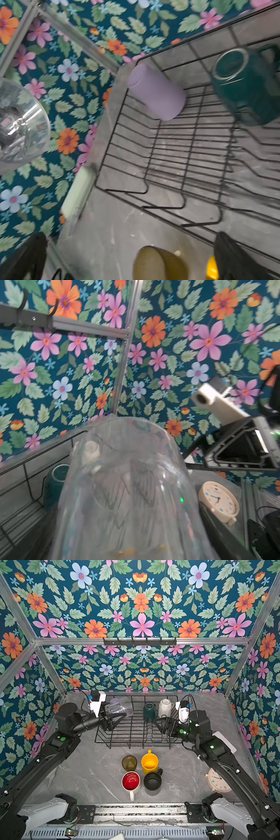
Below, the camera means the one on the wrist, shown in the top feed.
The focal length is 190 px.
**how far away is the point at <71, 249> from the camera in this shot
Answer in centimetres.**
61.9 centimetres

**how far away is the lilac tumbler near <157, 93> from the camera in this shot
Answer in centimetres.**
42.2 centimetres

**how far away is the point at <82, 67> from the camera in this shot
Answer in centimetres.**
81.5 centimetres

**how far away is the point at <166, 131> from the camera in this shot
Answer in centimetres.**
51.0 centimetres

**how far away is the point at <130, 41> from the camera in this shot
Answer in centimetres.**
71.8 centimetres

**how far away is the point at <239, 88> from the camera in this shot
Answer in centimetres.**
27.1 centimetres

